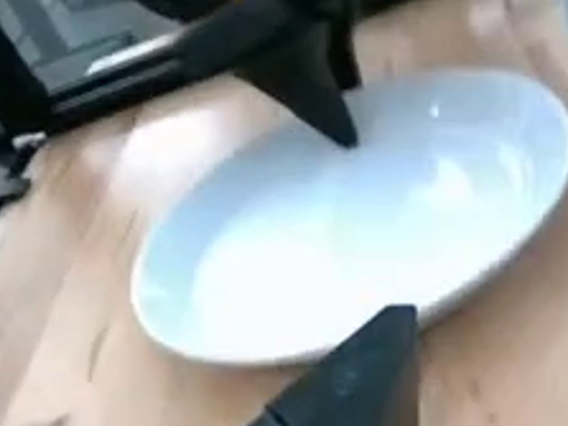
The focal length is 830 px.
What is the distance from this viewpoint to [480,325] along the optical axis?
33.4cm

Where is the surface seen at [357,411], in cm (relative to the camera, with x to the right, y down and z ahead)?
(0.7, 1.8, 7.3)

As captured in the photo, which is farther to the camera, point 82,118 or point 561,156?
point 82,118

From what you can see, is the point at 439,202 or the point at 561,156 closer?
the point at 561,156

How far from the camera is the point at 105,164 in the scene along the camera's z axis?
2.198 feet

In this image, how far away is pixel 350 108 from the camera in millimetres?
502

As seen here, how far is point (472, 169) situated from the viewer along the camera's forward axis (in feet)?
1.40

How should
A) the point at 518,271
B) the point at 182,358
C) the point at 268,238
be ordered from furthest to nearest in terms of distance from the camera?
the point at 268,238 > the point at 182,358 > the point at 518,271

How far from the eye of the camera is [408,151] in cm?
46.5

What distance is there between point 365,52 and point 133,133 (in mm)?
206

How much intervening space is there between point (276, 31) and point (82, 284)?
0.20 meters

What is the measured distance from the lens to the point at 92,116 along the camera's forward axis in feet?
2.54

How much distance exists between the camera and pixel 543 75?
0.49 m

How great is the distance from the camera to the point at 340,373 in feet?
0.27

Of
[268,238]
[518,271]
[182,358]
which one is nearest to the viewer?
[518,271]

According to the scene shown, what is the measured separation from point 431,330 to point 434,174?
0.389 ft

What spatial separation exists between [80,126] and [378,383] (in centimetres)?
72.6

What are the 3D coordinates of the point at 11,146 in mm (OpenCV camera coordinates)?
(-238, -60, 791)

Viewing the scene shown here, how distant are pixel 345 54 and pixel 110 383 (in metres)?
0.23

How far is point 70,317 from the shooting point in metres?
0.49

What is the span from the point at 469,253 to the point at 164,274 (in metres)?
0.17

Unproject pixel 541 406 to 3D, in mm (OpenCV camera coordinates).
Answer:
(93, 70, 285)
